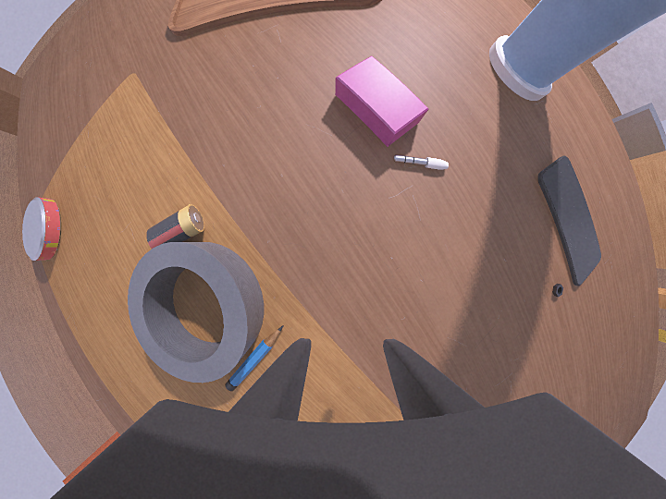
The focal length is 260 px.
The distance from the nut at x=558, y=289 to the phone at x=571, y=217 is 8 cm.
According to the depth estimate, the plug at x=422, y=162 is 21 cm from the camera.
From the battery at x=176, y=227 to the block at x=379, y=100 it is 20 cm.
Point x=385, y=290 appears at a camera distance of 22 cm.
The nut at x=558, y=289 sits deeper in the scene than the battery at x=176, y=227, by 3 cm.
